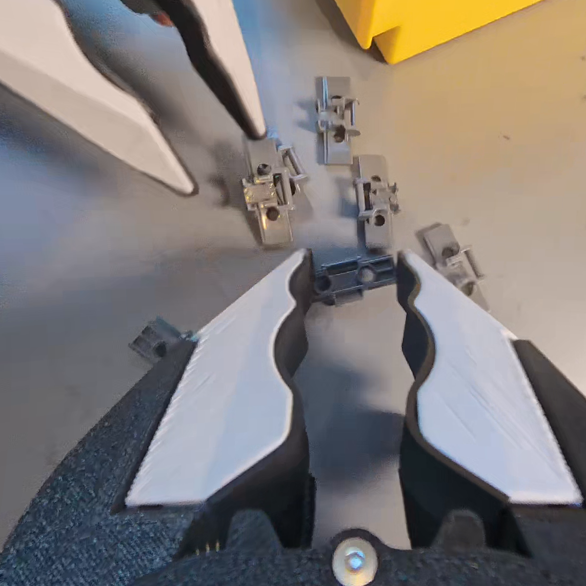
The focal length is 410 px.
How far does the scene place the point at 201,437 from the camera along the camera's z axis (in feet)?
0.25

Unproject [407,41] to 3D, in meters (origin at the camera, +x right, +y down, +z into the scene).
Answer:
(0.046, -0.097, 0.154)

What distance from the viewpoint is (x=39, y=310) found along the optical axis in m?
0.16

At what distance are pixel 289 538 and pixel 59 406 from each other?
90mm

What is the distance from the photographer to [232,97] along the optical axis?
0.13 meters

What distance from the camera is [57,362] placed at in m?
0.16

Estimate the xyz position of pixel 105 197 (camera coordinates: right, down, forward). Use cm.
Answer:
(-6.7, -3.5, 16.8)

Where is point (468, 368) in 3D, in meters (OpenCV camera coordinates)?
(0.037, 0.016, 0.081)

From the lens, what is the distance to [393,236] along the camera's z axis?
15.7 centimetres

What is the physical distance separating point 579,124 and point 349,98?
9.9 centimetres

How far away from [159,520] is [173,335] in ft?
0.30

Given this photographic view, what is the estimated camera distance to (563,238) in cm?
15.1

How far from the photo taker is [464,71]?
0.548 feet

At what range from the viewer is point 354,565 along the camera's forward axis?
0.05 meters

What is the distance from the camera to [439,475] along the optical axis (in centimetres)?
6.6
